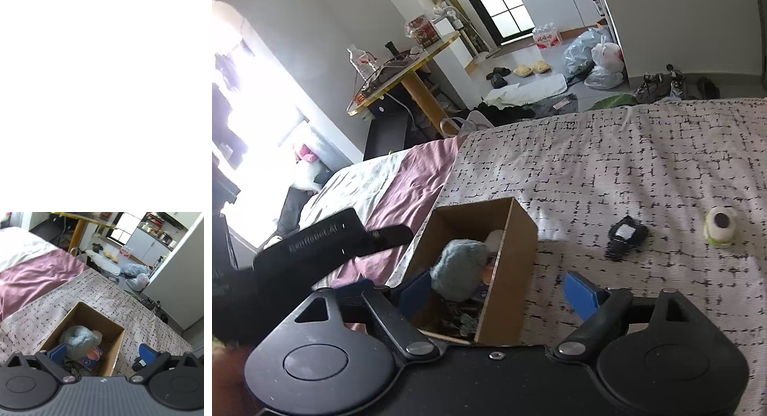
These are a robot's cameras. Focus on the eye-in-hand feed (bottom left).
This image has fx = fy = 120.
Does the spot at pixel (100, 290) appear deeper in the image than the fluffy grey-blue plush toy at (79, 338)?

Yep.

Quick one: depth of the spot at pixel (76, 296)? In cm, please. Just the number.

46.5

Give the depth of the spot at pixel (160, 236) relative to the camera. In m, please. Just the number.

1.933

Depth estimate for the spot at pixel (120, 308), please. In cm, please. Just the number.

51.6

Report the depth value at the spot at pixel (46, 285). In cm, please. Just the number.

42.0

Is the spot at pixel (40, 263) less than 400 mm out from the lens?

Nope.

